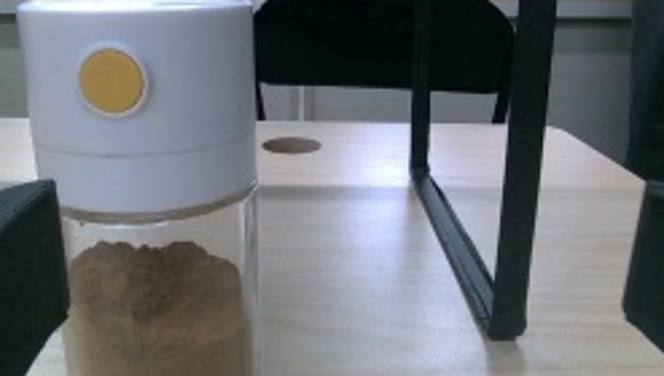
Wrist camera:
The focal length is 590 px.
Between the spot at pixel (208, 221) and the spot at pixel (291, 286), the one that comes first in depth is the spot at pixel (208, 221).
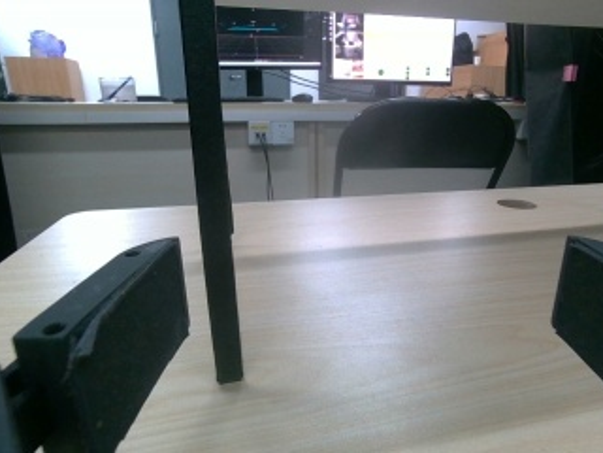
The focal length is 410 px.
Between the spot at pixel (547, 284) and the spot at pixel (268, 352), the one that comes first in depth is the spot at pixel (268, 352).
